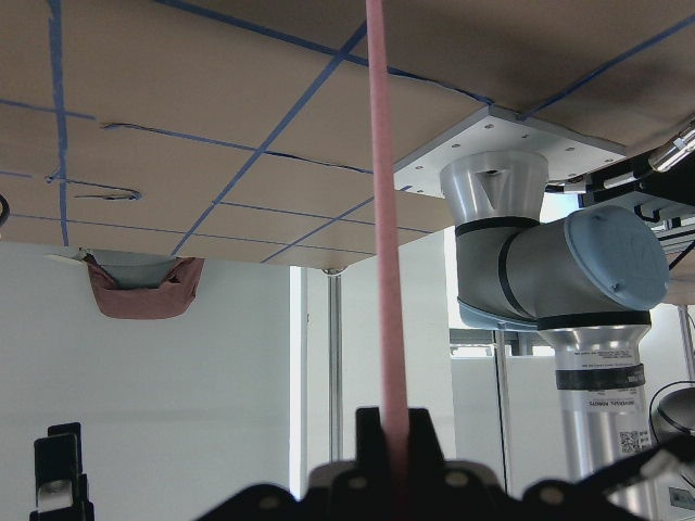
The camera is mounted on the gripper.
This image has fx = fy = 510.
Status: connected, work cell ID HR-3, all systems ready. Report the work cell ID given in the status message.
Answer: HR-3
Could you tell me how far apart the point at column 580, row 308 and the stick at column 386, row 271 really are? No need to be exact. Don't use digits.
Answer: forty-four centimetres
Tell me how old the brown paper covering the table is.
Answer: I can't tell the age of the paper from the photo.
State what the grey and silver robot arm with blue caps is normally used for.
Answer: It is normally used to move and handle objects automatically.
Estimate depth: the stick at column 386, row 271. No need to be exact. Don't use digits.
Answer: sixteen centimetres
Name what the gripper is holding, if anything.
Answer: A pink stick
